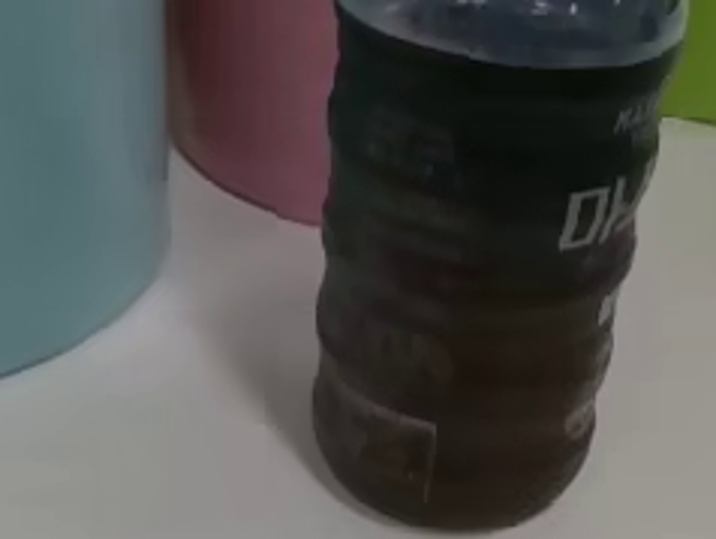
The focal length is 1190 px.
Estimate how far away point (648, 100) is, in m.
0.222
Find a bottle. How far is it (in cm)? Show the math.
Location: (509, 19)
Edge pixels: (341, 57), (661, 92)
Span in pixels = √((661 - 341)² + (92 - 57)²) = 322 px
Actual span ≈ 6.0 cm
Depth = focal length × actual span / span in pixels = 1190 × 6.0 / 322 = 22.2 cm
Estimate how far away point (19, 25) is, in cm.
26.2
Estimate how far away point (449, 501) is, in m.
0.268
